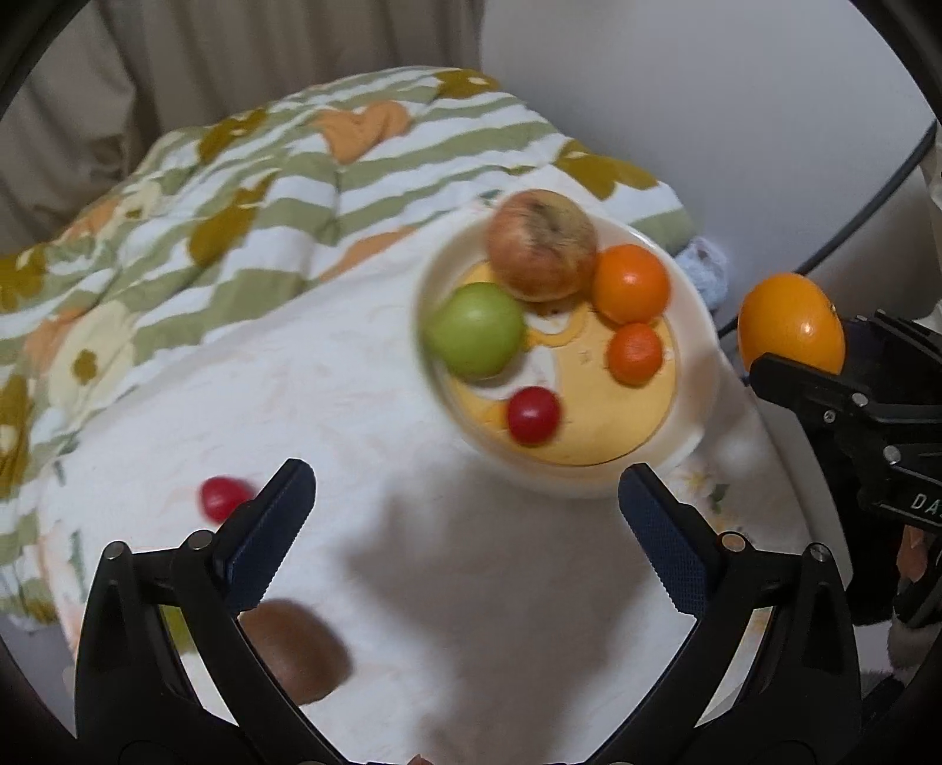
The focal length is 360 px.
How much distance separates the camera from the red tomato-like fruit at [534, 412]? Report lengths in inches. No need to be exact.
7 inches from the camera.
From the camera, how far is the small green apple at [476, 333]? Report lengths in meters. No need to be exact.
It's roughly 0.18 meters from the lens.
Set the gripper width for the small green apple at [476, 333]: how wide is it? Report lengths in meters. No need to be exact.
Looks like 0.05 meters.
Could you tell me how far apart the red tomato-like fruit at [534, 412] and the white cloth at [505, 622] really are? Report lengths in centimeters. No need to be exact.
It comes to 12 centimeters.
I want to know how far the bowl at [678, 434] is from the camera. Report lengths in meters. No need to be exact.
The camera is 0.18 meters from the bowl at [678, 434].
